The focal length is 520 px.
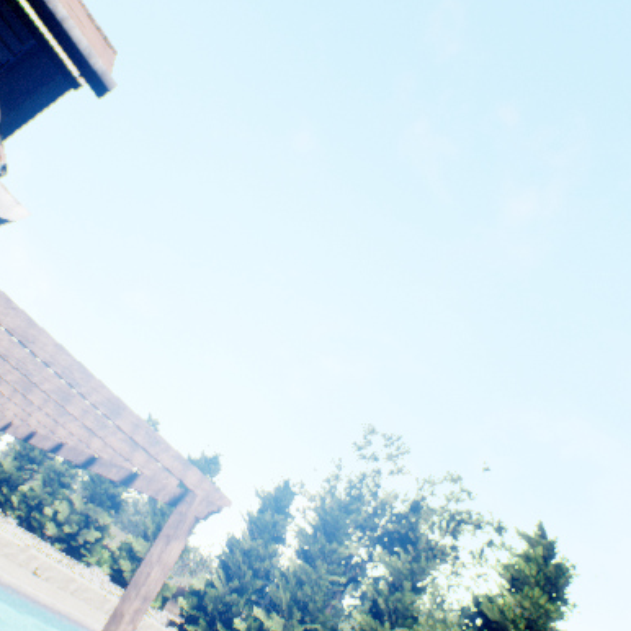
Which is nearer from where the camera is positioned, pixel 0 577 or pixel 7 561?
pixel 0 577

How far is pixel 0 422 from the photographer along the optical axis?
22.8 feet

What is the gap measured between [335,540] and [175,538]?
28.8 metres

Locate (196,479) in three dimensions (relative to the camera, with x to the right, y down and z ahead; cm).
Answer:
(-103, 140, 428)

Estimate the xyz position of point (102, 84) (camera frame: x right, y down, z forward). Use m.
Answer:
(-1.87, -2.00, 4.40)

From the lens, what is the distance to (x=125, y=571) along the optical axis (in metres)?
33.4

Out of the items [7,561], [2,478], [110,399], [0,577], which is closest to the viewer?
[110,399]

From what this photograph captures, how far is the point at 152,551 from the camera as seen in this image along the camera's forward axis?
13.1ft

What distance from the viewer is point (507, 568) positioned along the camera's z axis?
26244 mm

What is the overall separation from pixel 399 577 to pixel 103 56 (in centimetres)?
2815

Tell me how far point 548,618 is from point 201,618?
1769cm

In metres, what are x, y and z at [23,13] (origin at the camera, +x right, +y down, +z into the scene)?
(-2.44, -2.50, 4.15)

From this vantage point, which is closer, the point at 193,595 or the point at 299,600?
the point at 299,600

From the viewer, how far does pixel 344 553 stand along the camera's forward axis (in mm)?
30079

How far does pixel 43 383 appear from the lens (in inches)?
157

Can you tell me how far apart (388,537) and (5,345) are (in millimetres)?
46541

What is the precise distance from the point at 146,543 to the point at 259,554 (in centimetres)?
770

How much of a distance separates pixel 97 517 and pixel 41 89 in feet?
136

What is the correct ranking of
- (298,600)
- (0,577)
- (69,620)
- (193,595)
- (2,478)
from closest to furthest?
(0,577) < (69,620) < (298,600) < (193,595) < (2,478)

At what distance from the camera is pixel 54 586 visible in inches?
877

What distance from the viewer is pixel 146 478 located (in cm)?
474

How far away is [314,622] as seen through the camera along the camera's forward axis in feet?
92.8

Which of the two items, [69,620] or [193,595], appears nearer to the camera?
[69,620]
